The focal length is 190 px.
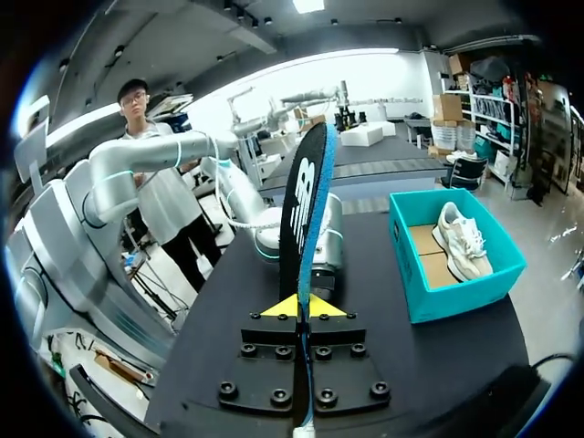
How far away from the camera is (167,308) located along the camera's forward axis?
1.122m

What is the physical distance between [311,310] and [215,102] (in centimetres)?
548.5

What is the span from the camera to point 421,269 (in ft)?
1.023

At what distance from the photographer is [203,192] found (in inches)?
68.78

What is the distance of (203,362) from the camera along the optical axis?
359 mm

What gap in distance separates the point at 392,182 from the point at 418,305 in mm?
938

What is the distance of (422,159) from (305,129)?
3446mm

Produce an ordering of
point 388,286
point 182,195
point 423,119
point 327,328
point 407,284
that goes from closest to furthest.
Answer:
1. point 327,328
2. point 407,284
3. point 388,286
4. point 182,195
5. point 423,119

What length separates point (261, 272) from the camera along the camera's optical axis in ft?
2.020

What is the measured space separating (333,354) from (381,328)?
0.386m

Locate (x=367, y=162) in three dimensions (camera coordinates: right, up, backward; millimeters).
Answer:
(442, 438, -1259)

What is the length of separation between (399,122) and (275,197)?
365.7 cm

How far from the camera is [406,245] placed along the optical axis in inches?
16.18

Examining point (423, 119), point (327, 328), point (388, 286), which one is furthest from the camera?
point (423, 119)

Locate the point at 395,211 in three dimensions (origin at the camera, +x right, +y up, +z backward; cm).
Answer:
(25.9, 3.8, -50.4)

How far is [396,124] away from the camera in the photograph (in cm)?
339.1

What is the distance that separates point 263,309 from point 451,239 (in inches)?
22.02

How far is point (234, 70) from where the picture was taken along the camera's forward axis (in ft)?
10.900

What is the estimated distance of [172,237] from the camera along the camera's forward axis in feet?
3.157

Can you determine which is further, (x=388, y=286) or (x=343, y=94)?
(x=343, y=94)

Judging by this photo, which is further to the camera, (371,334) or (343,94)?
(343,94)

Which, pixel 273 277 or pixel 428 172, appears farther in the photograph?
pixel 428 172

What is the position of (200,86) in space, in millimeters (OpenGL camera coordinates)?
(-2777, 3680, -3533)
